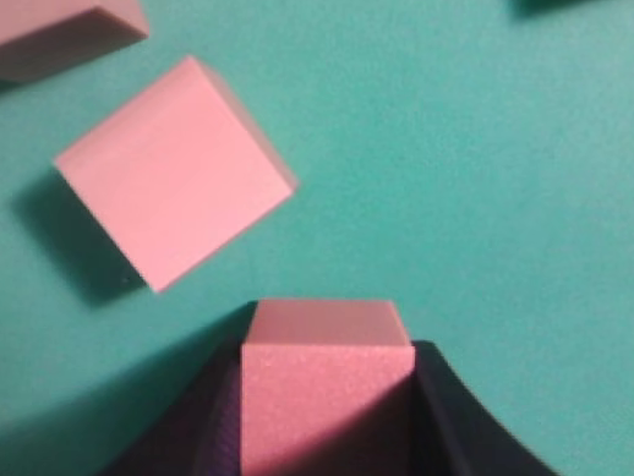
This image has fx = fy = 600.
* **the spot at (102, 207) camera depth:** 0.108 m
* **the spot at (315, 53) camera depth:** 0.131 m
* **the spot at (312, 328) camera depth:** 0.118 m
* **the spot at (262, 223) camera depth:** 0.138 m
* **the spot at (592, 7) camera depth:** 0.128 m
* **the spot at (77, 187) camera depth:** 0.108 m
